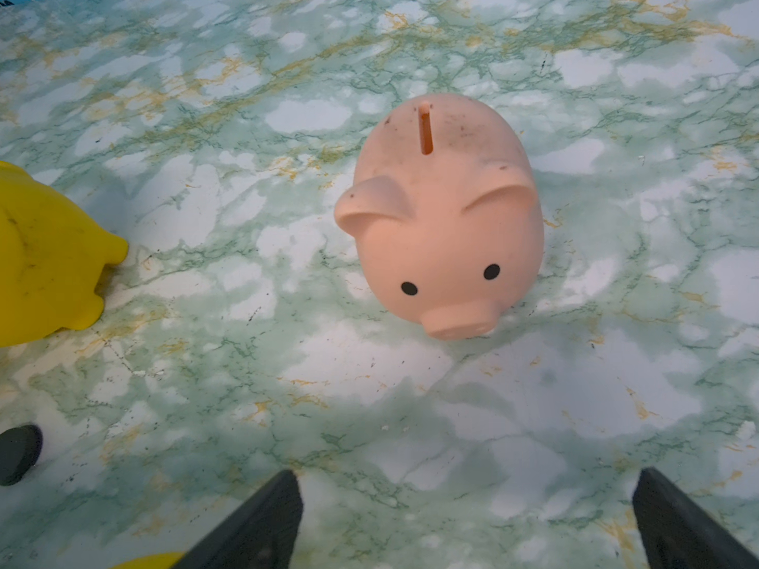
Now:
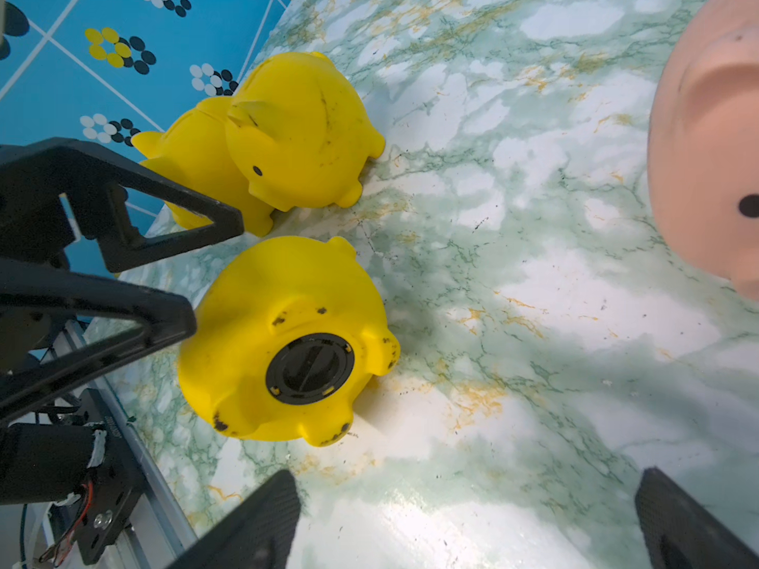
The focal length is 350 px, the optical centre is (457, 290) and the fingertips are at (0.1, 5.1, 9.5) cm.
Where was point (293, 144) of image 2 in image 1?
out of view
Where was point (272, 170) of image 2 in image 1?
out of view
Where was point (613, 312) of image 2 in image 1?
[380, 366]
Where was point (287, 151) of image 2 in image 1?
out of view
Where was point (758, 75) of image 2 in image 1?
[373, 215]
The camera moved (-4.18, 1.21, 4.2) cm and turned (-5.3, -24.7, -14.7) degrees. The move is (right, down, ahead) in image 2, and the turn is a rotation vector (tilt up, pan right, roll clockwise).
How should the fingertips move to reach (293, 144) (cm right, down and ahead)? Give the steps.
Same point in image 1: out of view, so can't triangulate
Depth ≈ 25.6 cm
Right of the camera ≈ -12.1 cm
Down from the camera ≈ -10.0 cm
From the fingertips = (right, down, depth) − fingertips = (-12.1, -10.0, 25.6) − (0.1, 5.1, 9.5) = (-12.2, -15.1, 16.1) cm
Is that point where the fingertips would close? no
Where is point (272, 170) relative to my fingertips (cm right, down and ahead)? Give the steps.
Same point in image 1: out of view, so can't triangulate
Depth ≈ 26.2 cm
Right of the camera ≈ -14.0 cm
Down from the camera ≈ -8.4 cm
From the fingertips = (right, down, depth) − fingertips = (-14.0, -8.4, 26.2) − (0.1, 5.1, 9.5) = (-14.1, -13.5, 16.7) cm
Is that point where the fingertips would close? no
